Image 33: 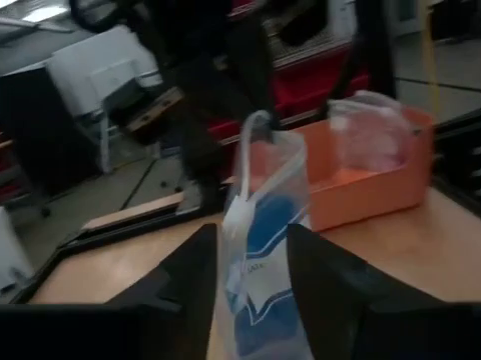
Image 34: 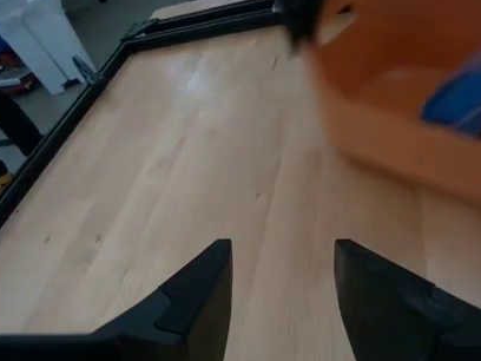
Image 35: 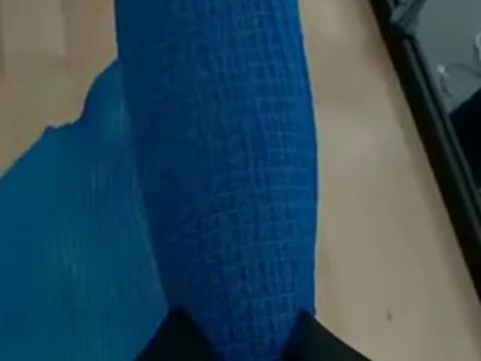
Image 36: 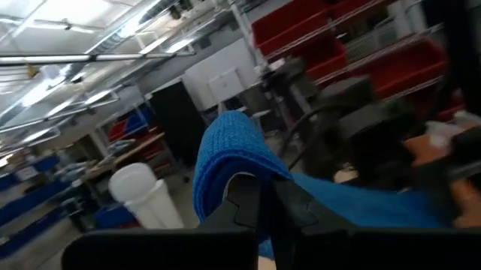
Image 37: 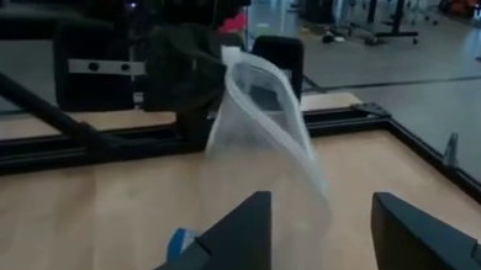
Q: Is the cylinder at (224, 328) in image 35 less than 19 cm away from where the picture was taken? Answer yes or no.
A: Yes.
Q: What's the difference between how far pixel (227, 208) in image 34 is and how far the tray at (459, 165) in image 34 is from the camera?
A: 10.5 cm.
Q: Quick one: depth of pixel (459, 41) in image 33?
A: 502.2 cm.
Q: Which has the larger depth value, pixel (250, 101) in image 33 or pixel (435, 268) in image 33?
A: Pixel (435, 268) in image 33.
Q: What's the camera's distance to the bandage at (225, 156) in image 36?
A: 9.1 cm.
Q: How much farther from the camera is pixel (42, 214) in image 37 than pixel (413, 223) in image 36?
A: 33.8 cm.
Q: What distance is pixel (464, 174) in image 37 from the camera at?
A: 59.0 cm.
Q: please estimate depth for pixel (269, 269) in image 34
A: 31.1 cm.
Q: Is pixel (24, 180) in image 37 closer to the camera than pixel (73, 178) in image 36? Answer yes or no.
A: Yes.
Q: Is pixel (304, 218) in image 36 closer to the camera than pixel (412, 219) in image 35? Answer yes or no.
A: Yes.
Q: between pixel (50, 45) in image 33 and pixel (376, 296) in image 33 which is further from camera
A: Pixel (50, 45) in image 33.
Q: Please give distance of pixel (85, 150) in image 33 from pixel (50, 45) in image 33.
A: 171.5 cm.
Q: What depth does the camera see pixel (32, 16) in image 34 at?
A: 225.9 cm.
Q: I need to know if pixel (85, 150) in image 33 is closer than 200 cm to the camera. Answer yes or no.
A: No.
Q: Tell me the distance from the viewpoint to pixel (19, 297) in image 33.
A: 55.7 cm.
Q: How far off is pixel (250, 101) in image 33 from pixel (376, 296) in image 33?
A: 17.2 cm.
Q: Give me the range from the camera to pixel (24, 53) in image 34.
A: 242.2 cm.
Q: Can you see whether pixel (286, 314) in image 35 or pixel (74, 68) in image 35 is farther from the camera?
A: Pixel (74, 68) in image 35.
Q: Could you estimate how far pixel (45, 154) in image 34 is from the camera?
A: 54.0 cm.
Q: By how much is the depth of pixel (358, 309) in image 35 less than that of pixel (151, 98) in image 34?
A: 15.1 cm.
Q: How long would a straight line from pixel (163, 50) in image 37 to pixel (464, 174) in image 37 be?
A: 51.8 cm.
